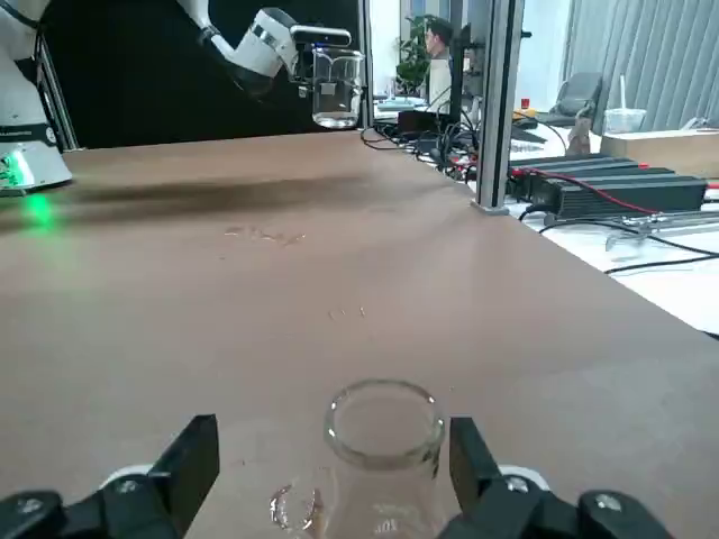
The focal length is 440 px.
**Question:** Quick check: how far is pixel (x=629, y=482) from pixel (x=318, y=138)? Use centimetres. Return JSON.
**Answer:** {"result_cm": 157.9}

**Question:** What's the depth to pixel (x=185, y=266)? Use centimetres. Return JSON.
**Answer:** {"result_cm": 59.8}

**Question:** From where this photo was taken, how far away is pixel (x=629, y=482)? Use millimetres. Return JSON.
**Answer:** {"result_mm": 267}

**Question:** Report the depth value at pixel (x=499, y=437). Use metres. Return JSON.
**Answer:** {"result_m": 0.304}

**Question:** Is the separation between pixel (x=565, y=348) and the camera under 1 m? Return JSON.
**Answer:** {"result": true}

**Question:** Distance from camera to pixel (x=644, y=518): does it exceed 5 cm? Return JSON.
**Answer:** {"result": true}

